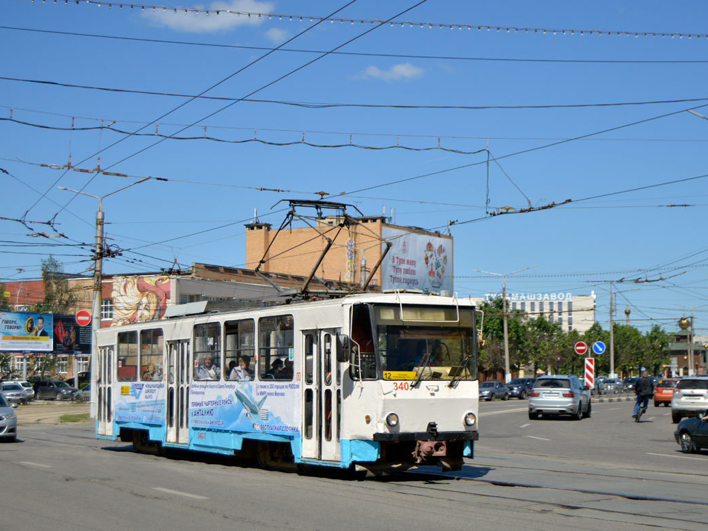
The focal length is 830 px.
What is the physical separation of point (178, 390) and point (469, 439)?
263 inches

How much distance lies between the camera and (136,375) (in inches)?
733

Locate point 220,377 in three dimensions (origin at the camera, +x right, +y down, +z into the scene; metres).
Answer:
(-2.47, 2.08, 15.39)

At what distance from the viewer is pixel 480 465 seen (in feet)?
50.3

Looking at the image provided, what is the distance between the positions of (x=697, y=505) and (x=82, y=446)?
15432mm

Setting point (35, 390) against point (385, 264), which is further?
point (385, 264)

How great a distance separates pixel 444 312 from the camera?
42.7ft

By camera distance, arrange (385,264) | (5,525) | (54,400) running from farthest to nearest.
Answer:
(385,264) → (54,400) → (5,525)

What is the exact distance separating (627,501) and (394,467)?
362 cm

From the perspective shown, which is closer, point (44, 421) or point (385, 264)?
point (44, 421)

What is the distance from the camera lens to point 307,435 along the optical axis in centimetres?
1311

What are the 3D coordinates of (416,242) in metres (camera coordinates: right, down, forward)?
(5.92, -2.18, 79.09)

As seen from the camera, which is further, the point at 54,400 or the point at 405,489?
the point at 54,400

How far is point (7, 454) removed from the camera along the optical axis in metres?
18.1

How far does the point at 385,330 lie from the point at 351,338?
0.52m

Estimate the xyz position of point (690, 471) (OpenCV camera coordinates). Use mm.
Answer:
(5995, 3667, 14744)

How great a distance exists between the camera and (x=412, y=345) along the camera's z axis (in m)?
12.6

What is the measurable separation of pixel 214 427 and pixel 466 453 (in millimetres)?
5034

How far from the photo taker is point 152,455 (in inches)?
725

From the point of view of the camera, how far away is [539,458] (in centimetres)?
1754

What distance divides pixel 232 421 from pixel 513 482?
210 inches

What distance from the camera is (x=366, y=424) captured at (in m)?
12.1

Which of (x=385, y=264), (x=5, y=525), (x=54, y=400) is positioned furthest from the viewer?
(x=385, y=264)
